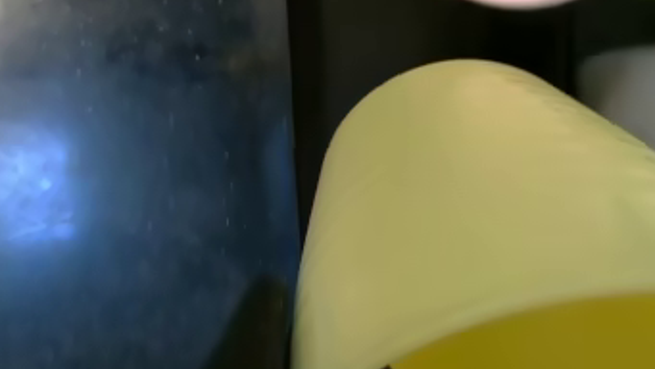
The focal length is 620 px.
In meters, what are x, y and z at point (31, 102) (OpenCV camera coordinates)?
(-0.101, -0.028, 0.201)

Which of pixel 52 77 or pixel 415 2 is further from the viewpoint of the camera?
pixel 415 2

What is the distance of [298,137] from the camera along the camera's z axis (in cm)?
22.4

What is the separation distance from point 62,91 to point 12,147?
1.02 inches

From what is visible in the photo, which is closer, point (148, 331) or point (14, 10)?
point (14, 10)

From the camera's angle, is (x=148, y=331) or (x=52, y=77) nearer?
(x=52, y=77)

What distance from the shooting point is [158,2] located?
0.660ft

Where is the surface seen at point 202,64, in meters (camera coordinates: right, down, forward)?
(-0.043, -0.042, 0.210)

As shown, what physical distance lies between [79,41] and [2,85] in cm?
3.0

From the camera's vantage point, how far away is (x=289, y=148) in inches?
8.83

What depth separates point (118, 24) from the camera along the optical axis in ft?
0.656

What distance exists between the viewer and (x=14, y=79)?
197mm

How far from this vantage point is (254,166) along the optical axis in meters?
0.223

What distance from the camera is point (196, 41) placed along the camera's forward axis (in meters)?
0.207

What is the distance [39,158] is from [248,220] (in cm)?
7.7

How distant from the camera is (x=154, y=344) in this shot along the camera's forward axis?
23.3cm

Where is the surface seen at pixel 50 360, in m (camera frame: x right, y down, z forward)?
(-0.102, 0.065, 0.226)

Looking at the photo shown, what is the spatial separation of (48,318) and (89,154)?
0.063 metres

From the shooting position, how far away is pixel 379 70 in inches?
8.80

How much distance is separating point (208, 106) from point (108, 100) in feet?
0.113
